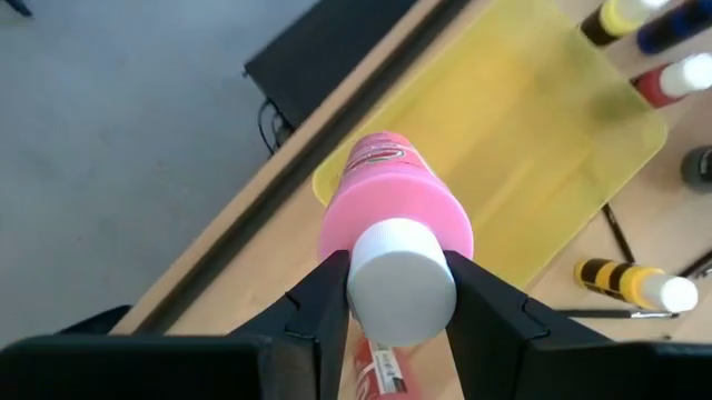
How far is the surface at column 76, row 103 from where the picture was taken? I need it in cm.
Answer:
115.1
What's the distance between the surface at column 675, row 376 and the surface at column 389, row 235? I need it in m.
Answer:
0.061
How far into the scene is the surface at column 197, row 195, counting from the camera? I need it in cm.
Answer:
116.5
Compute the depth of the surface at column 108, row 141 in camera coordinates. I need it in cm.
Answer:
115.3
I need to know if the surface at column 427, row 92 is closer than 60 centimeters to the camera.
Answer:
Yes.
